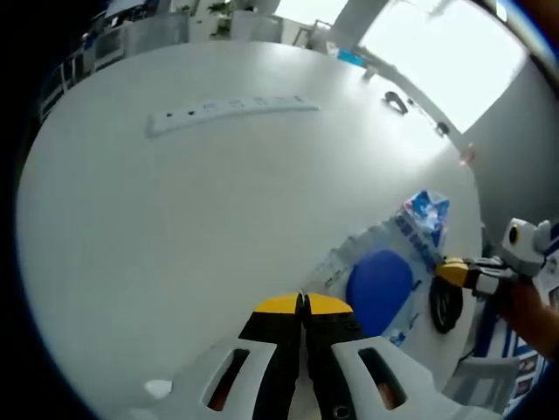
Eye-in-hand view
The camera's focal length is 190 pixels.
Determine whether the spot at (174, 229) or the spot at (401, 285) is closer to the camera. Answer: The spot at (174, 229)
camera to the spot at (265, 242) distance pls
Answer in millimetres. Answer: 163 millimeters
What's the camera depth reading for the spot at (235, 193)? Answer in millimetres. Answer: 174 millimeters
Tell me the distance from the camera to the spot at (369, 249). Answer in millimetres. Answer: 179 millimeters
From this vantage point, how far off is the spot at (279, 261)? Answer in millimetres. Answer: 159 millimeters
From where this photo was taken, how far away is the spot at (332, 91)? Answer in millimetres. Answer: 404 millimeters
